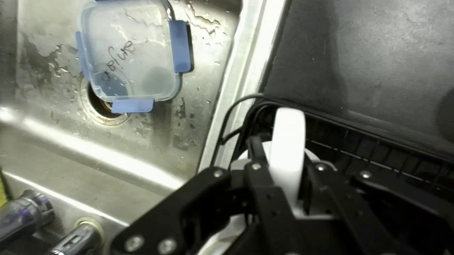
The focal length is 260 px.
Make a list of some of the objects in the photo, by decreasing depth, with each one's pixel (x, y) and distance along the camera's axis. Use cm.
1. stainless steel sink: [59, 141], 53.2 cm
2. clear plastic container lid: [127, 53], 44.3 cm
3. chrome faucet: [23, 216], 37.1 cm
4. black wire dish rack: [352, 149], 25.1 cm

